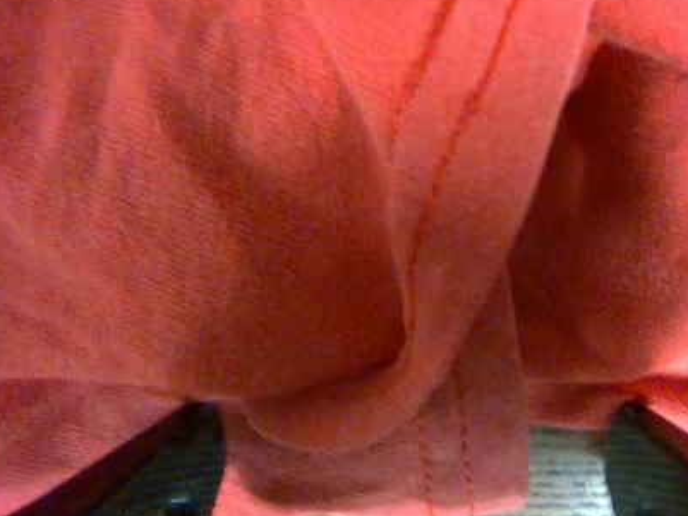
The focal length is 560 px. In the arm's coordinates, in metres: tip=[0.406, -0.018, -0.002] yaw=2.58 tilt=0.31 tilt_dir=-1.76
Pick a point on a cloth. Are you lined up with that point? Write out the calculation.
Cloth: pixel (409, 184)
Spot straight below the gripper: (412, 430)
Offset right in the image ≈ 0.000 m
Offset up in the image ≈ 0.043 m
Image right, in the arm's axes = (cos(yaw), sin(yaw)) = (cos(2.58), sin(2.58)) = (-0.846, 0.533)
Image up, in the arm's axes = (-sin(yaw), cos(yaw)) = (-0.533, -0.846)
Move = offset right × image right + offset up × image up = 0.000 × (-0.846, 0.533) + 0.043 × (-0.533, -0.846) = (-0.023, -0.036) m
Goal = tip + move = (0.406, -0.018) + (-0.023, -0.036) = (0.383, -0.054) m
Length of the move = √((-0.023)² + (-0.036)²) = 0.043 m
Lined up (within 0.02 m)? 0.043 ≥ 0.02, so no
